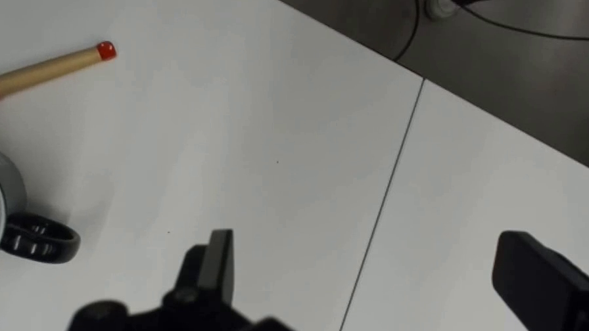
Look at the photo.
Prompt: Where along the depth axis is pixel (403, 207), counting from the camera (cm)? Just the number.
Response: 45.1

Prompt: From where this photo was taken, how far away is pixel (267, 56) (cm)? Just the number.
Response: 40.0

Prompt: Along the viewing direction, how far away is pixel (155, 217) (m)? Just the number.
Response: 0.364

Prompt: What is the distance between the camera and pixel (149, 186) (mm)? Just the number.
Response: 363

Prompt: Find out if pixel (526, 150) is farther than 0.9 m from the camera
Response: No

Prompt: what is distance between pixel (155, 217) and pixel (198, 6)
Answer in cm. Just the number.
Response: 16.7

